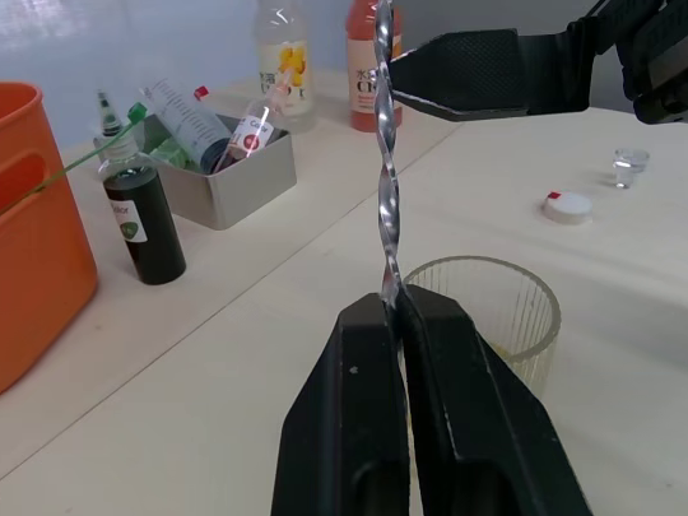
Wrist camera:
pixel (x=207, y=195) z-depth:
442 mm
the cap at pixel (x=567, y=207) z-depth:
419 mm
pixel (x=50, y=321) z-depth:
330 mm
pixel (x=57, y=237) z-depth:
332 mm
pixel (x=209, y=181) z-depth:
433 mm
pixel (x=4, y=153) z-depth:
291 mm
